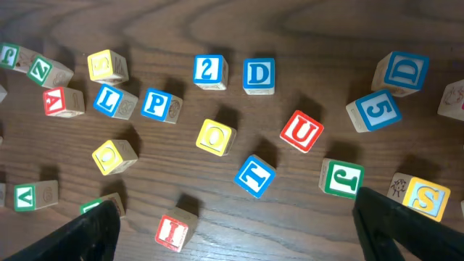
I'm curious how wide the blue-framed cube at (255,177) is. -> 3.0 centimetres
